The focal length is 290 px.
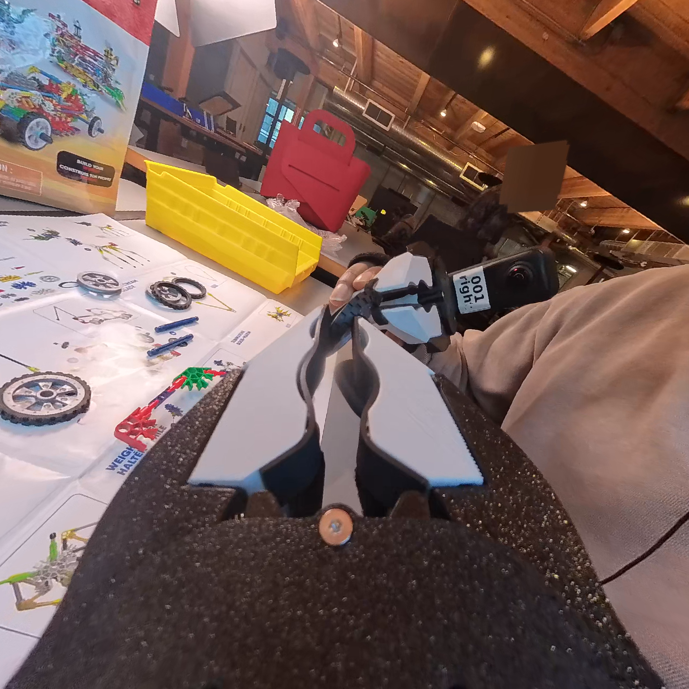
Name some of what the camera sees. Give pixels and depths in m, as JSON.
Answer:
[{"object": "bench", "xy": [328, 261], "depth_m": 0.727}]

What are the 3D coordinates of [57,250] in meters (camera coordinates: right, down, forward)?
(-0.329, -0.108, 0.331)

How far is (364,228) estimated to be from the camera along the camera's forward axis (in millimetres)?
3728

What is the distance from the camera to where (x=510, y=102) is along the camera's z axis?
3.226m

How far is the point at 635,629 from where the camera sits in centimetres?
15.5

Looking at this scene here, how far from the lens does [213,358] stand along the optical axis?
312 millimetres

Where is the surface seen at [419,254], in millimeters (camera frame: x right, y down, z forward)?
(57, -68, 219)

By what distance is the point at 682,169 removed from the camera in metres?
3.080

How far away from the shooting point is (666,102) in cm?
286.2

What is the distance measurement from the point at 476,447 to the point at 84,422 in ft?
0.809

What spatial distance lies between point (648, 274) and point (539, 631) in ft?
1.297

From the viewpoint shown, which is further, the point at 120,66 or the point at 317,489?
the point at 120,66

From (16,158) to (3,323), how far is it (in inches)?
11.49

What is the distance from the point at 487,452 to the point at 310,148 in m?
1.132

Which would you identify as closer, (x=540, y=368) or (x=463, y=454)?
(x=463, y=454)

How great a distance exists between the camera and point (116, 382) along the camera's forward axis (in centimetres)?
23.4

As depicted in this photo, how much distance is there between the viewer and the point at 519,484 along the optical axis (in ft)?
0.208

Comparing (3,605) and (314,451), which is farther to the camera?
(3,605)
